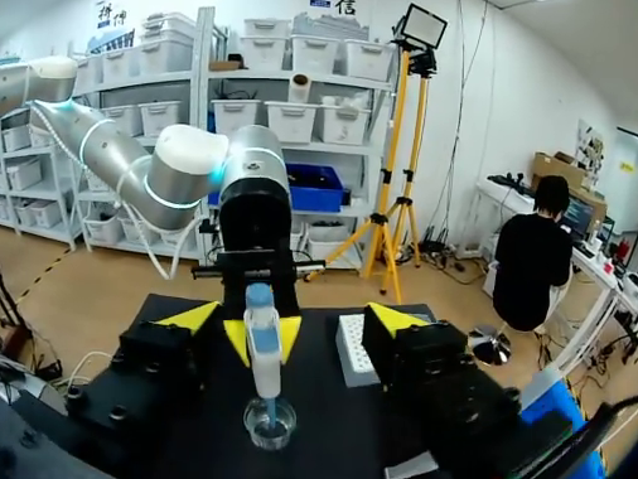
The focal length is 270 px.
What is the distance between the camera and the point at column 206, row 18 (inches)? roughly 40.6 inches
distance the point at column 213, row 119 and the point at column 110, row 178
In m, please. roughly 1.337 metres
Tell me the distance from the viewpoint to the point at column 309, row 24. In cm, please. roughly 151.1 centimetres
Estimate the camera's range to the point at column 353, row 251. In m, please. roughly 2.077 metres
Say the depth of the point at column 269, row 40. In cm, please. roughly 122.2 centimetres
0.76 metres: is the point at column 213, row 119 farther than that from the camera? yes
